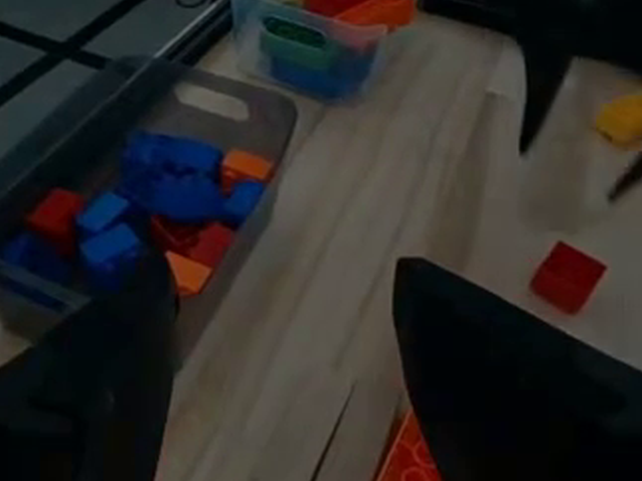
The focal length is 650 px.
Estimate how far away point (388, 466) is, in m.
0.31
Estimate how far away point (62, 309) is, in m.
0.31
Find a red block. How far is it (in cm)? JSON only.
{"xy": [569, 275], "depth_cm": 39.6}
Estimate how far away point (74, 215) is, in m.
0.40
